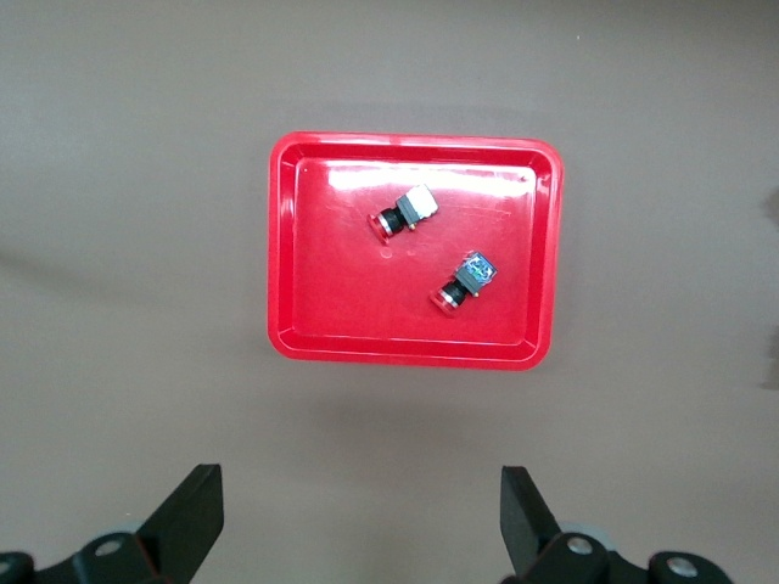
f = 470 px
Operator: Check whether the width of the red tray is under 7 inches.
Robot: Nope
